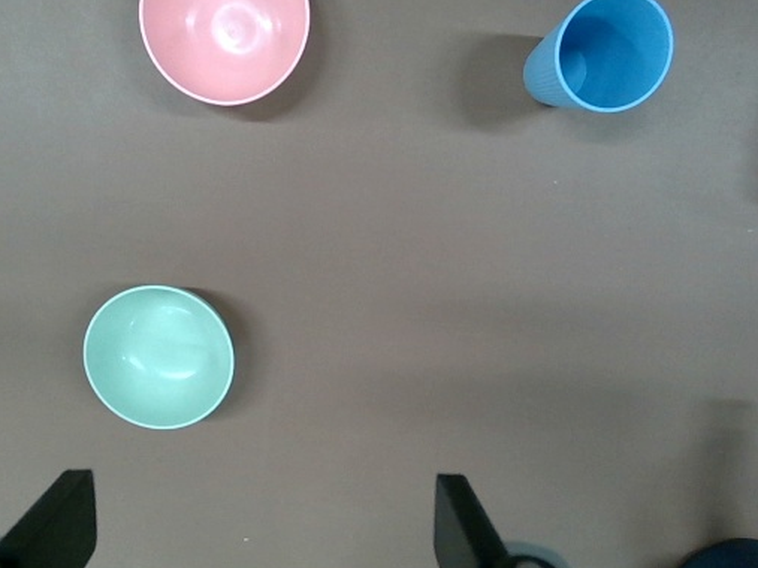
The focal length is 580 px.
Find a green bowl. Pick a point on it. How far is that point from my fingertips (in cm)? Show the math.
Where the fingertips would meet: pixel (270, 486), depth ≈ 16.4 cm
Green bowl: pixel (157, 349), depth ≈ 56.1 cm
Forward = object depth - fingertip depth = 56.1 - 16.4 = 39.7 cm
Right of the fingertips ≈ -13.6 cm
Down from the fingertips ≈ 1.1 cm
Straight-line distance = sqrt(forward^2 + right^2 + down^2) = sqrt(39.7^2 + (-13.6)^2 + 1.1^2) = 42.0 cm
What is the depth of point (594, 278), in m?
0.542
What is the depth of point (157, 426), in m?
0.529
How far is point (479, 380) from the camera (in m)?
0.565
